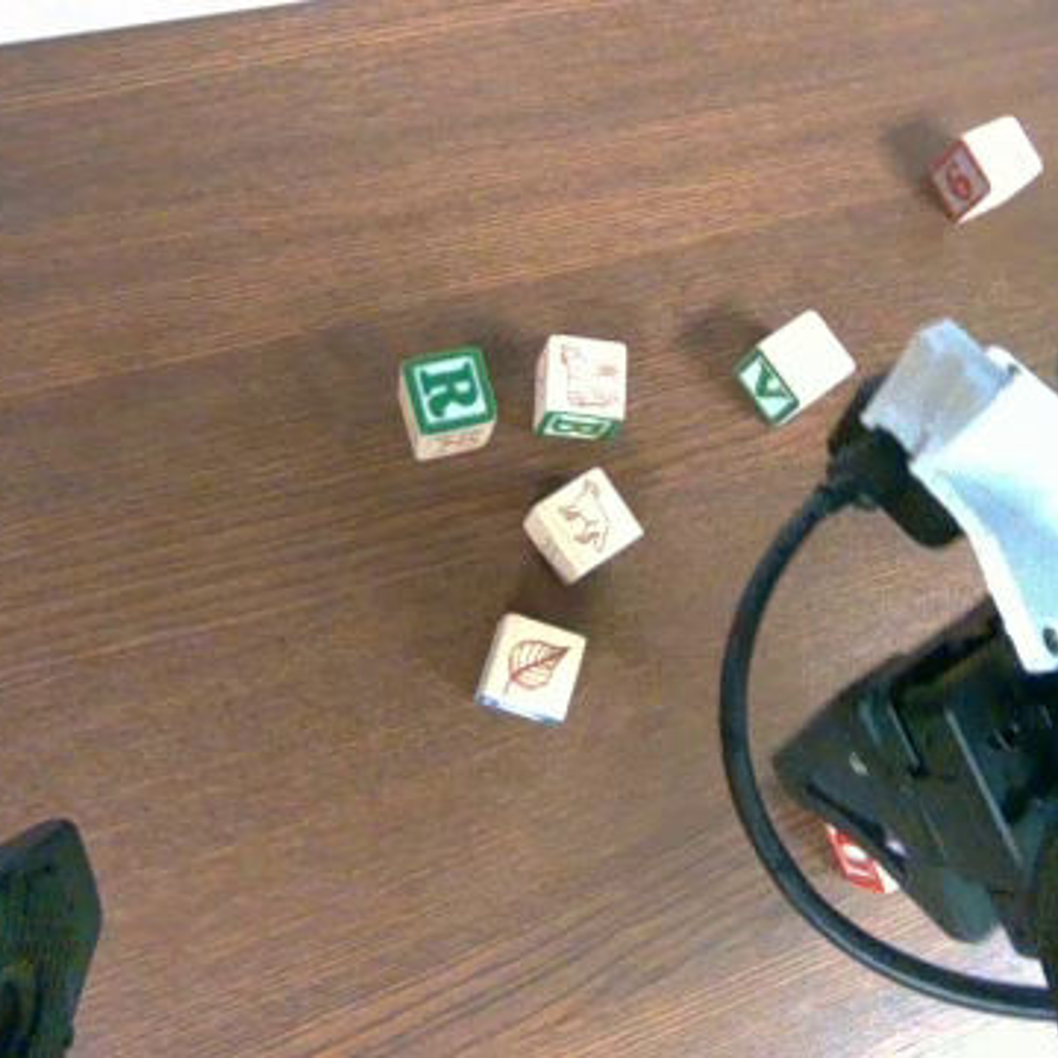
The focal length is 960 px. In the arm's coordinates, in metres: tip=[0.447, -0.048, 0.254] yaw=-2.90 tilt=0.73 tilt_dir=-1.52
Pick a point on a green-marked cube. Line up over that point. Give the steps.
Green-marked cube: pixel (445, 395)
Going straight down, the gripper lands at: (439, 801)
Gap right in the picture ≈ -0.006 m
Gap up in the picture ≈ 0.144 m
Picture right, in the arm's axes = (cos(yaw), sin(yaw)) = (cos(-2.90), sin(-2.90)) = (-0.971, -0.239)
Picture up, in the arm's axes = (-sin(yaw), cos(yaw)) = (0.239, -0.971)
Move = gap right × picture right + gap up × picture up = -0.006 × (-0.971, -0.239) + 0.144 × (0.239, -0.971) = (0.040, -0.138) m
New position = tip + move = (0.447, -0.048) + (0.040, -0.138) = (0.487, -0.186) m
Distance to move = √(0.040² + (-0.138)²) = 0.144 m
Already lined up (within 0.02 m)? 0.144 ≥ 0.02, so no
